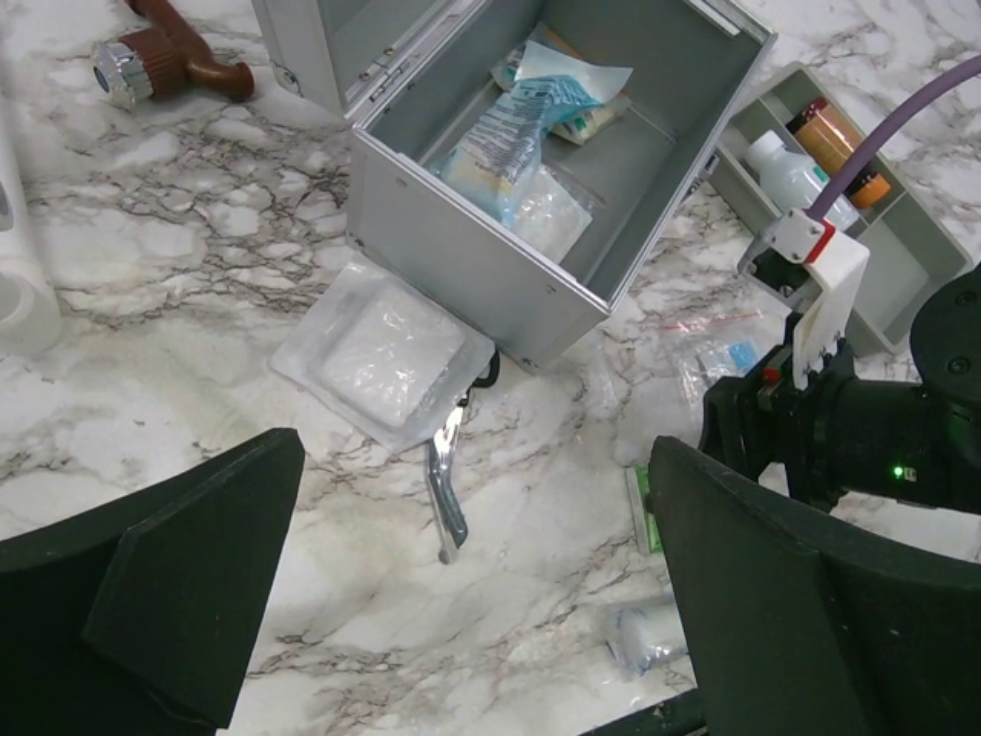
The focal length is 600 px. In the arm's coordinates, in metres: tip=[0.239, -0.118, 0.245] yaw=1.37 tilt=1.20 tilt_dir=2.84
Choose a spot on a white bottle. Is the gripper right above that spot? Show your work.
White bottle: at (791, 180)
Spot straight below the gripper: (384, 519)
Error right in the image ≈ 0.298 m
Error up in the image ≈ 0.263 m
Image right, in the arm's axes = (cos(yaw), sin(yaw)) = (cos(1.37), sin(1.37)) = (0.199, 0.980)
Image up, in the arm's axes = (-sin(yaw), cos(yaw)) = (-0.980, 0.199)
Move = error right × image right + error up × image up = 0.298 × (0.199, 0.980) + 0.263 × (-0.980, 0.199) = (-0.198, 0.344) m
Goal = tip + move = (0.239, -0.118) + (-0.198, 0.344) = (0.041, 0.226) m
Length of the move = √((-0.198)² + 0.344²) = 0.397 m
Lined up (within 0.02 m)? 0.397 ≥ 0.02, so no
